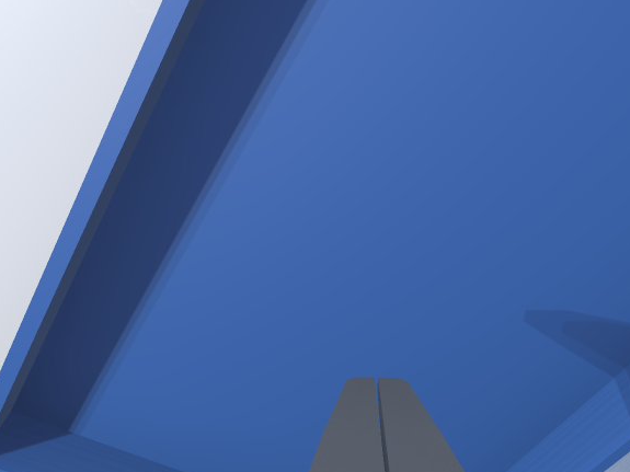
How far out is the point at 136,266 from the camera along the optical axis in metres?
0.170

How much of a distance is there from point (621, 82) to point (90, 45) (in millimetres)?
149

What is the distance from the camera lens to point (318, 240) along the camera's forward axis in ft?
0.545

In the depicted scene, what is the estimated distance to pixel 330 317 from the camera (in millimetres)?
181

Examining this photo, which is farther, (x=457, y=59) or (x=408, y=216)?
(x=408, y=216)

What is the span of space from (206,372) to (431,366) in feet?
0.277

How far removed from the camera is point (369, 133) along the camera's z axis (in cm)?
14.9

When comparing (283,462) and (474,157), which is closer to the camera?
(474,157)

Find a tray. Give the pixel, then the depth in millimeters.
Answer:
(365, 229), 164 millimeters

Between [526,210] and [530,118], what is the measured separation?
3.0 cm

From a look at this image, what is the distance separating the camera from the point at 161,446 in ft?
0.696

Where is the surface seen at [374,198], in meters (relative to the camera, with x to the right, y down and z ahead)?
(0.018, -0.012, 0.159)

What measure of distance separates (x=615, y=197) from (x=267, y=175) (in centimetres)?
11.0

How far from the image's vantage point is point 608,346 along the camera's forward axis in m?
0.189

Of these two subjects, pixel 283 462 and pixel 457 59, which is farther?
pixel 283 462

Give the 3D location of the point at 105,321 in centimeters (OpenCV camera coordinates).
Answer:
(-7.3, 3.0, 18.1)

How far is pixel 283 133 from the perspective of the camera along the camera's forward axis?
0.487 feet

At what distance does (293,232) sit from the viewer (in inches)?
6.48
